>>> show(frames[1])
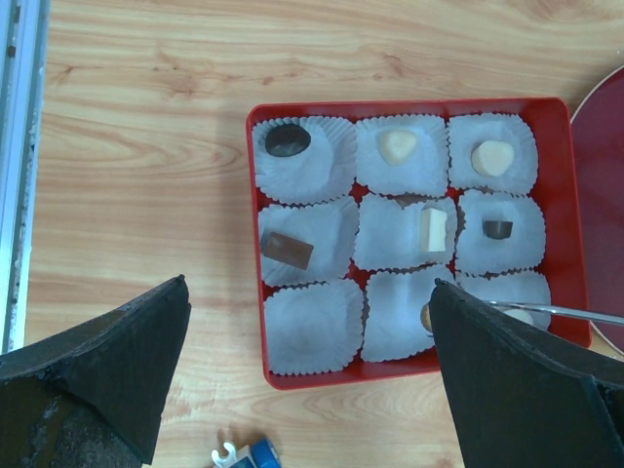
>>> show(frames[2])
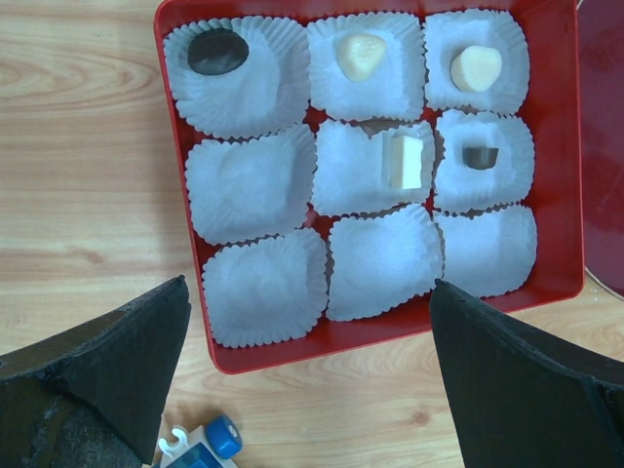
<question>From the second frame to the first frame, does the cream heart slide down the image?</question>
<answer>yes</answer>
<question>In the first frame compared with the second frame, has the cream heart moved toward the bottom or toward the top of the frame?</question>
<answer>toward the bottom</answer>
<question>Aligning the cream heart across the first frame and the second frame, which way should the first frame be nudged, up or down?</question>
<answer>up</answer>
